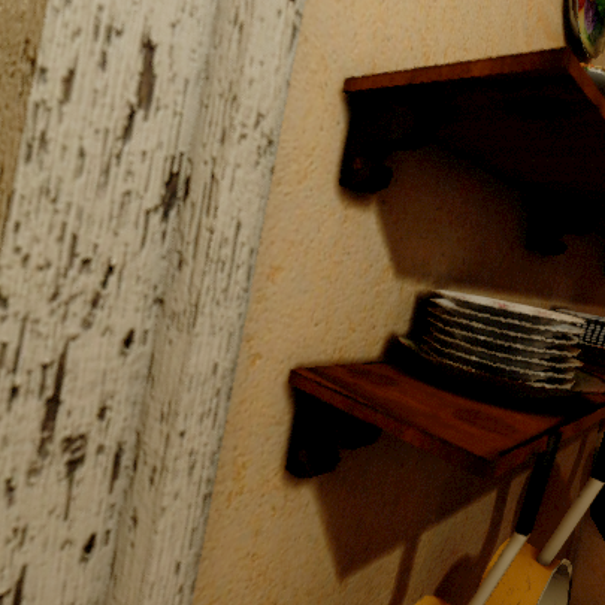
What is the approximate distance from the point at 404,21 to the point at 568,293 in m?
1.08

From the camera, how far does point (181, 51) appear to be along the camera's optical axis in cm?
44

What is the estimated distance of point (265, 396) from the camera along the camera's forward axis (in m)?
0.63

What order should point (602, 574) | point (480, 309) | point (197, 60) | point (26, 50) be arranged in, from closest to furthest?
1. point (26, 50)
2. point (197, 60)
3. point (480, 309)
4. point (602, 574)

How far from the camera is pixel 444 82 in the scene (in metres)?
0.50

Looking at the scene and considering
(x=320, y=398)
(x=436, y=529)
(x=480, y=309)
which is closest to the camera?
(x=320, y=398)

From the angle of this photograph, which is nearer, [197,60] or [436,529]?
[197,60]

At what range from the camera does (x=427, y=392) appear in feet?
2.15

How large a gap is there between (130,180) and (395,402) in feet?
1.26

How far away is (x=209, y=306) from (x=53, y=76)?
23 cm

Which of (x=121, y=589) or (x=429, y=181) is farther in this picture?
(x=429, y=181)

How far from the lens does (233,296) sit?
49 centimetres

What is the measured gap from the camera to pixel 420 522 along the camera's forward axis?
1005mm

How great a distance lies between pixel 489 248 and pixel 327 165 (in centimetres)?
53

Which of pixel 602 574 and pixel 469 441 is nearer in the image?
pixel 469 441

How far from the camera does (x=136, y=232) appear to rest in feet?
1.50

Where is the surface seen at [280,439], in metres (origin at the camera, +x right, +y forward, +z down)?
(-0.03, 0.67, 0.18)

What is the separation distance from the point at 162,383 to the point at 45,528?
6.0 inches

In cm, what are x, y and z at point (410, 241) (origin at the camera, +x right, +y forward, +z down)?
(18, 78, -11)

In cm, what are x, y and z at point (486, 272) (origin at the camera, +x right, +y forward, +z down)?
(40, 100, -7)

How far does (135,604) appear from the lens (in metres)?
0.50

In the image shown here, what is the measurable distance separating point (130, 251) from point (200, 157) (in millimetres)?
112

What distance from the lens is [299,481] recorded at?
716 millimetres
